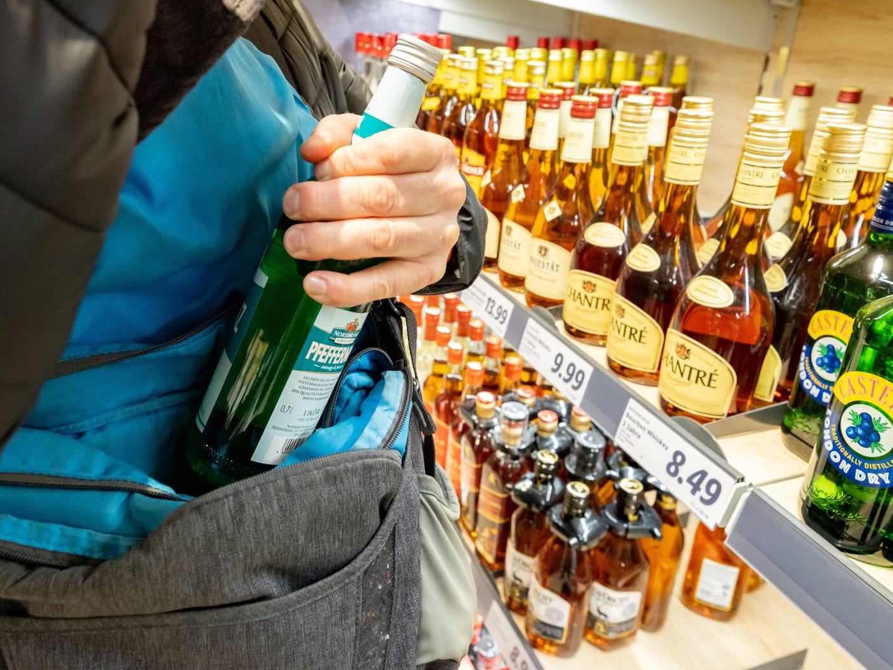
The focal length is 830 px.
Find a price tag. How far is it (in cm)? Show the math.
Position in the image: (675, 464)
Opposite edges: (624, 414), (724, 509)
Apparent size = √((724 - 624)² + (509 - 414)²) = 138 px
Actual size ≈ 10.7 cm
Distance = focal length × actual size / apparent size = 830 × 10.7 / 138 = 64.4 cm
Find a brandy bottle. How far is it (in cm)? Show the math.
Position in the image: (727, 301)
Opposite edges: (695, 419), (774, 126)
Apparent size = √((774 - 695)² + (419 - 126)²) = 303 px
Actual size ≈ 25.7 cm
Distance = focal length × actual size / apparent size = 830 × 25.7 / 303 = 70.4 cm
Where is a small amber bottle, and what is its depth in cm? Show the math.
Position in the image: (564, 575)
Opposite edges: (549, 654), (581, 483)
Apparent size = √((581 - 549)² + (654 - 483)²) = 174 px
Actual size ≈ 20.0 cm
Distance = focal length × actual size / apparent size = 830 × 20.0 / 174 = 95.4 cm
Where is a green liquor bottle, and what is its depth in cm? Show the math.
Position in the image: (292, 326)
Opposite edges: (214, 485), (421, 42)
Apparent size = √((421 - 214)² + (485 - 42)²) = 489 px
Actual size ≈ 26.5 cm
Distance = focal length × actual size / apparent size = 830 × 26.5 / 489 = 45.0 cm
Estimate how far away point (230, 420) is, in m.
0.451
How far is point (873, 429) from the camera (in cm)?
51.9
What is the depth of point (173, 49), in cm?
30.3
